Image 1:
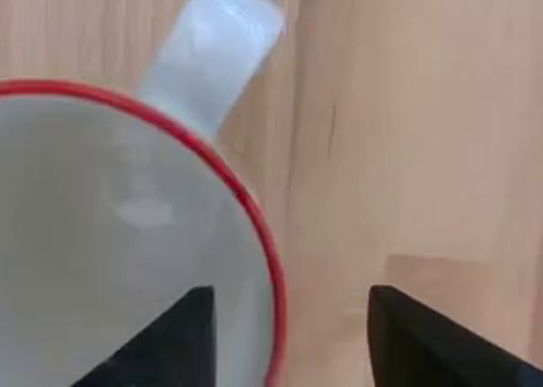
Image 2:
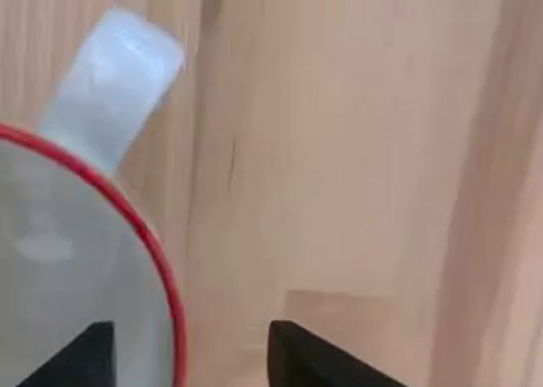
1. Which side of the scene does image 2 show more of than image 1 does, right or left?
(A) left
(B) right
(B)
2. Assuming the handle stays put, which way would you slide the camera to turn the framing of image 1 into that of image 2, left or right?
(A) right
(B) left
(A)
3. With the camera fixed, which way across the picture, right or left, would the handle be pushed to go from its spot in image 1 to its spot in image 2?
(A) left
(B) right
(A)
